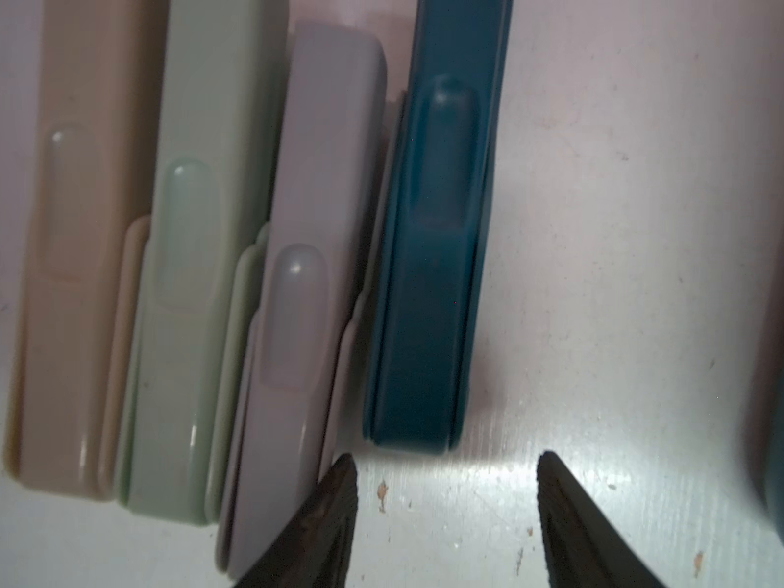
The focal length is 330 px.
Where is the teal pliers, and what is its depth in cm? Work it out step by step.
Pixel: (432, 305)
Edge pixels: (385, 216), (488, 229)
Span in pixels = √((488 - 385)² + (229 - 216)²) = 104 px
Physical span ≈ 2.5 cm
Distance = focal length · physical span / span in pixels = 330 · 2.5 / 104 = 7.9 cm
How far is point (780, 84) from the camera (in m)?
0.113
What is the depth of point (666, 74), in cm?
11.2
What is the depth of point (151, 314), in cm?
7.9
